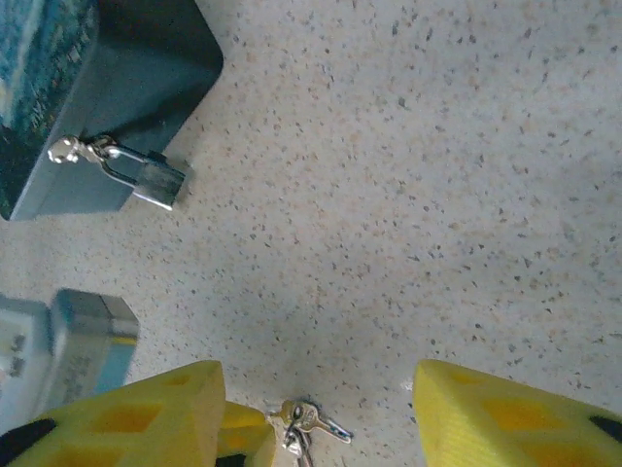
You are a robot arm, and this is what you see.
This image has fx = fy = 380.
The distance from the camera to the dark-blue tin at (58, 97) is 189 mm.
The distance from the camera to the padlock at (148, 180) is 238 mm.
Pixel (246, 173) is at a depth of 222 mm.
